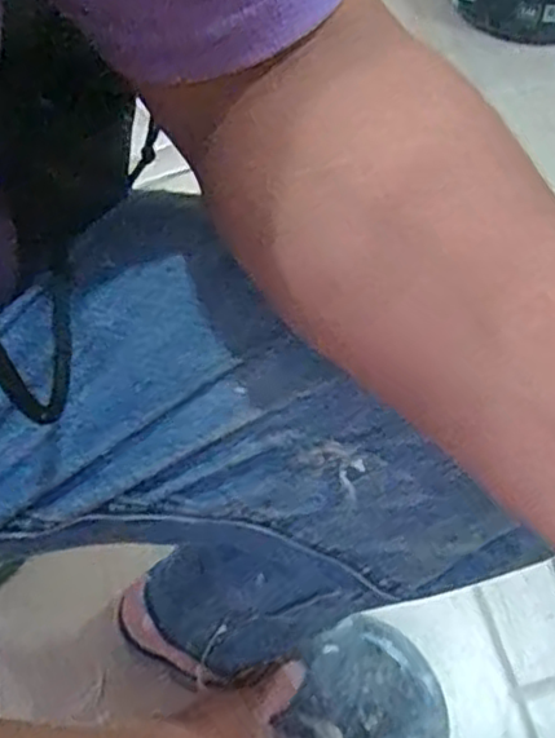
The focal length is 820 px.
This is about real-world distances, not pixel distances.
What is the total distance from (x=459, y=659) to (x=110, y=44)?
0.585 m

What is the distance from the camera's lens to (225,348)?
330 mm

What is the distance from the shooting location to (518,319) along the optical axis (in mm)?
201

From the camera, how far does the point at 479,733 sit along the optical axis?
656 millimetres

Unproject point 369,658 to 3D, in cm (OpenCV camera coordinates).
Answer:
(7.2, 22.2, 64.5)

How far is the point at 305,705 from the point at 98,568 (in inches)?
8.58

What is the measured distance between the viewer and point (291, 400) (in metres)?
0.305

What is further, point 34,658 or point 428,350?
point 34,658

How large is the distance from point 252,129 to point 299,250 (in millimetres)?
58

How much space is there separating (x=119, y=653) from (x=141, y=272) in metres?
0.452

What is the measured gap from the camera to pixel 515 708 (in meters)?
0.667

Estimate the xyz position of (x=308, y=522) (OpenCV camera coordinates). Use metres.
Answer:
(0.013, 0.059, 0.322)

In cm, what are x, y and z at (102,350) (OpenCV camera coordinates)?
(-7.4, -0.8, 35.3)

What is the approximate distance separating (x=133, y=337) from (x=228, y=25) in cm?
13.7

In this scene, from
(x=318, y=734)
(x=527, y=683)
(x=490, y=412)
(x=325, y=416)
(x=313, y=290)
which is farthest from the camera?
(x=527, y=683)

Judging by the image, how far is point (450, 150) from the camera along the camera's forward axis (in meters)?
0.245

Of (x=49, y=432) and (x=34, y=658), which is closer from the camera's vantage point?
(x=49, y=432)

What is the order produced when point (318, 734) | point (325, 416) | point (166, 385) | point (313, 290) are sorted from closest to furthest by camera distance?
point (313, 290), point (325, 416), point (166, 385), point (318, 734)

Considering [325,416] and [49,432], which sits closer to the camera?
[325,416]

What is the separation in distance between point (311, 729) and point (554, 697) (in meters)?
0.204

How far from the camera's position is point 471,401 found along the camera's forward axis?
20.6cm

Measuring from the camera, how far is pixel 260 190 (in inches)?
10.79

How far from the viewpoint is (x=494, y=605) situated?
2.332 feet
